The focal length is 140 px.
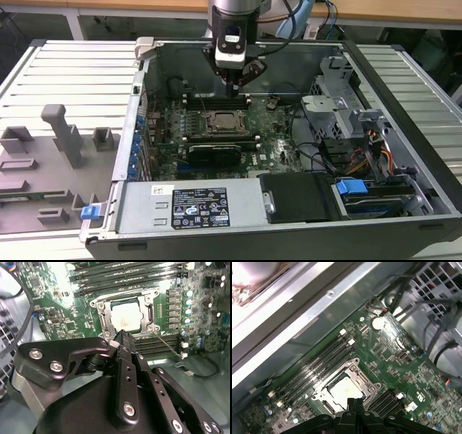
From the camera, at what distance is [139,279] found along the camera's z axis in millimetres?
195

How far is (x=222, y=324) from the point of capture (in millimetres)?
224

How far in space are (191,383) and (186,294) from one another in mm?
130

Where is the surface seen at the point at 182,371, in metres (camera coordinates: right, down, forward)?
(0.111, 0.040, 0.232)

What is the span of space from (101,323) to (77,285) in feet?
0.213

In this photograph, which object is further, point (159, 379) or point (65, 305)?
point (65, 305)

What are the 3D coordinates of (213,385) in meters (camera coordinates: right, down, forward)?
(0.138, 0.053, 0.197)

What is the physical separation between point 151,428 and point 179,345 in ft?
0.633

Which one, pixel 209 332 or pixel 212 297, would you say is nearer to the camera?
pixel 212 297

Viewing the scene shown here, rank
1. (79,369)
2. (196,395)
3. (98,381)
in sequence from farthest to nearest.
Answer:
(196,395) → (79,369) → (98,381)

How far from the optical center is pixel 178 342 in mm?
232

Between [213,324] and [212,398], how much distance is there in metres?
0.116

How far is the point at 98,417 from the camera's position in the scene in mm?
60

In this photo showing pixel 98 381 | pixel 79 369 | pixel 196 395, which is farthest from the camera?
pixel 196 395

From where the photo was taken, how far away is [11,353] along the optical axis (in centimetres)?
24.4

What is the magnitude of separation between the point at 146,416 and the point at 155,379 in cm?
2.8

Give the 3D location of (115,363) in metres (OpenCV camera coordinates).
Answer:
(0.001, 0.011, 0.100)

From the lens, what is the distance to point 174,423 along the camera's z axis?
0.065 meters

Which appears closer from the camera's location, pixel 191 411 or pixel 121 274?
pixel 191 411

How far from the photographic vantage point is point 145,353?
254 mm

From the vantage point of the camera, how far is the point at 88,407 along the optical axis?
6.2 centimetres

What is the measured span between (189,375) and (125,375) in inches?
7.01

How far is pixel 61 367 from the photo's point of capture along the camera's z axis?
70 mm
